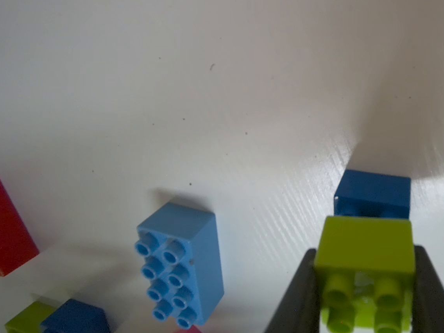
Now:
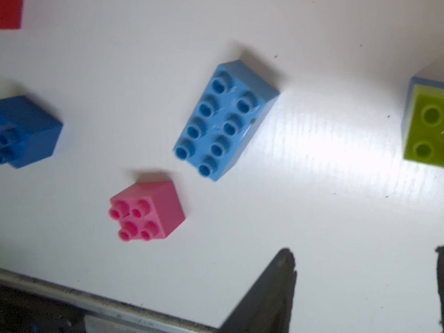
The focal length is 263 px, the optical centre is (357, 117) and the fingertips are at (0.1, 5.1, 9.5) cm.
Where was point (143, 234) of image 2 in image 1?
out of view
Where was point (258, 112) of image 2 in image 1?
[189, 252]
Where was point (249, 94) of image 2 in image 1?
[174, 241]
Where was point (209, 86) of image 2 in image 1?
[138, 252]
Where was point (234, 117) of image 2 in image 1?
[176, 266]
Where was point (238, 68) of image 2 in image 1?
[161, 216]
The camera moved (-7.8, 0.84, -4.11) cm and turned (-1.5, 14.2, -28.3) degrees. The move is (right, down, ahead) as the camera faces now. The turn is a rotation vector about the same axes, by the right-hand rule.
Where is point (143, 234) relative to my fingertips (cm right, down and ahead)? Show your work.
Match in image 1: out of view, so can't triangulate
Depth by eye ~ 18.2 cm
Right of the camera ~ -14.9 cm
Down from the camera ~ 7.5 cm
From the fingertips = (right, down, depth) - fingertips = (-14.9, 7.5, 18.2) - (0.1, 5.1, 9.5) = (-15.0, 2.4, 8.7) cm
Between the fingers? no
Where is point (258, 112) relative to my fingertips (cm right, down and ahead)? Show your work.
Match in image 1: (189, 252)
Lens distortion: small
Corrected for the turn = (189, 252) rotated by (1.5, -14.2, 28.3) degrees = (22, 140)
Shift in x = 22 - 258 = -236 px
Pixels from centre = 22 - 357 = -335 px
Depth = (focal length * move right - pixels from centre * move ahead) / shift = (263 * (-7.8) - (-335) * (-4.11)) / (-236) = (-2051.4 - 1376.85) / (-236) = -3428.25 / (-236) = 14.5 cm
Right of the camera = (x - centre x) * depth / focal length = (258 - 357) * 14.5 / 263 = -5.5 cm
Down from the camera = (y - centre y) * depth / focal length = (112 - 117) * 14.5 / 263 = -0.3 cm
From the fingertips = (right, down, depth) - fingertips = (-5.5, -0.3, 14.5) - (0.1, 5.1, 9.5) = (-5.6, -5.4, 5.0) cm
Between the fingers? no
